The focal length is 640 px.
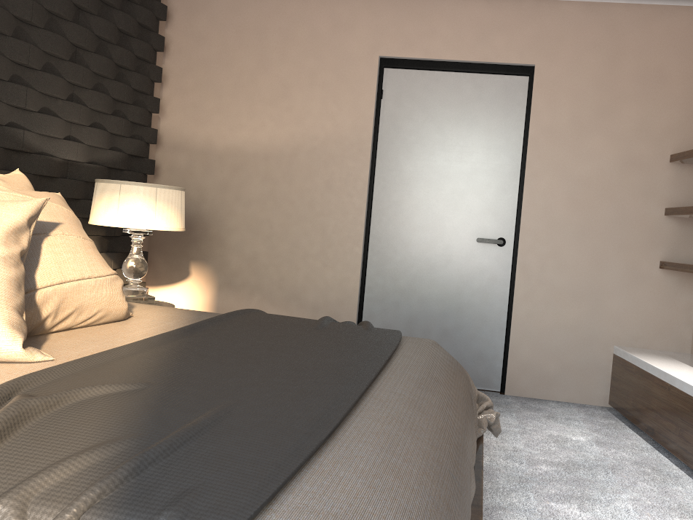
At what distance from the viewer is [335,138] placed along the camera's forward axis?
4198 millimetres

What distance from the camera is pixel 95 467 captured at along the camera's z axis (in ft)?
3.29

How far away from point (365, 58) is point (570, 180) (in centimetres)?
153

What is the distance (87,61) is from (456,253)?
2.38 meters

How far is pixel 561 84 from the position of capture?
3857mm

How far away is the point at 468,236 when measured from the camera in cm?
407

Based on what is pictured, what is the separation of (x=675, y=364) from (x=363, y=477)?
2852 mm

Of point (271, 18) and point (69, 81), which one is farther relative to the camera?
point (271, 18)

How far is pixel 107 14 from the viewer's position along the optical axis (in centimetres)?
372

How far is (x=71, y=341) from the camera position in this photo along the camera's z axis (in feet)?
5.88

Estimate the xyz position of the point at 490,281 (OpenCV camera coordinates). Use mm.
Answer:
(924, 139, 4054)

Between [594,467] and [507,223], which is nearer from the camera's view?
[594,467]

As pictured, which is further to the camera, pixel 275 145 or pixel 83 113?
pixel 275 145

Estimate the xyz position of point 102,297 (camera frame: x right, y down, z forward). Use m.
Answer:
(-0.71, 0.11, 1.98)

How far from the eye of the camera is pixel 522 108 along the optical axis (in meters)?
3.96

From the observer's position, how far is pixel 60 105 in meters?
3.41

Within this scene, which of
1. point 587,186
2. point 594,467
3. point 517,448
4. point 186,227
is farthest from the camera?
point 186,227

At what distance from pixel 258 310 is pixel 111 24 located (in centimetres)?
214

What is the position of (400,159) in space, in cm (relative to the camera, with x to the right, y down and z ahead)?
(35, -66, 416)

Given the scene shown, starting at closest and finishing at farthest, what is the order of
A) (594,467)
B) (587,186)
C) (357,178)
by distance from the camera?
(594,467) → (587,186) → (357,178)

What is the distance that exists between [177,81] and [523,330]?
282 cm

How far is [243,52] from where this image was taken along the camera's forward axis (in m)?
4.32

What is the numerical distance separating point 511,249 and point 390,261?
789 millimetres
